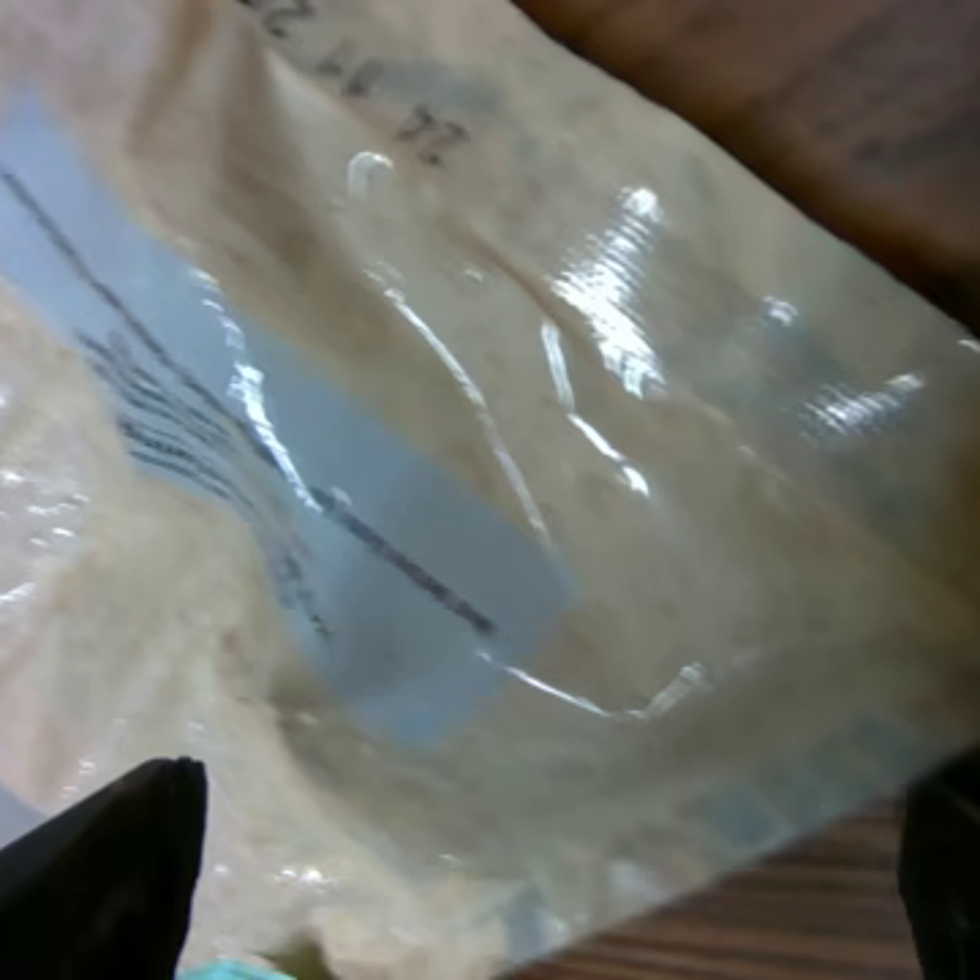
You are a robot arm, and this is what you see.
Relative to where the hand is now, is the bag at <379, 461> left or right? Left, as far as I can tell.
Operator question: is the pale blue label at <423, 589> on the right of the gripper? No
